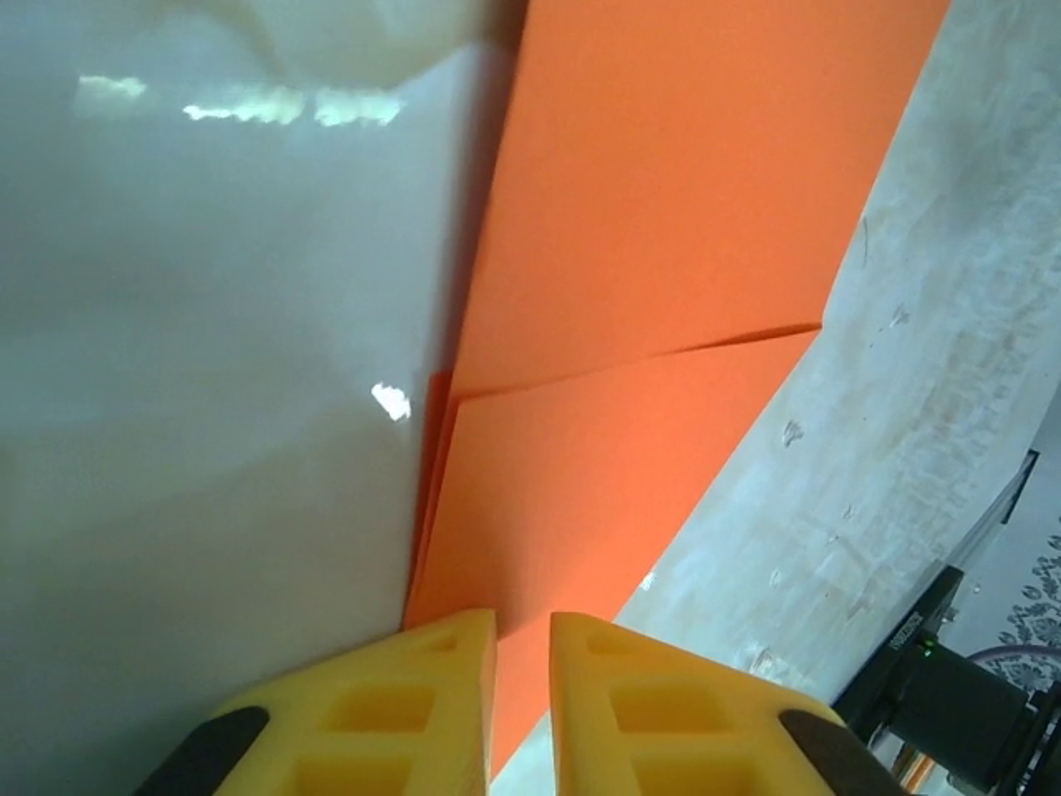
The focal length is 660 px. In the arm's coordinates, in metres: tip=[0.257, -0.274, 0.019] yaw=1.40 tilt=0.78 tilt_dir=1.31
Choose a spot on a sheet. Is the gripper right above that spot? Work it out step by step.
Sheet: at (663, 218)
Where the gripper would land: (509, 628)
Gap right in the picture ≈ 0.027 m
Gap up in the picture ≈ 0.055 m
Picture right, in the arm's axes = (cos(yaw), sin(yaw)) = (cos(1.40), sin(1.40)) = (0.170, 0.985)
Picture up, in the arm's axes = (-sin(yaw), cos(yaw)) = (-0.985, 0.170)
Move = gap right * picture right + gap up * picture up = 0.027 * (0.170, 0.985) + 0.055 * (-0.985, 0.170) = (-0.050, 0.036) m
New position = tip + move = (0.257, -0.274) + (-0.050, 0.036) = (0.207, -0.238) m
Distance to move = sqrt((-0.050)^2 + 0.036^2) = 0.062 m
Lined up (within 0.02 m)? 0.062 >= 0.02, so no
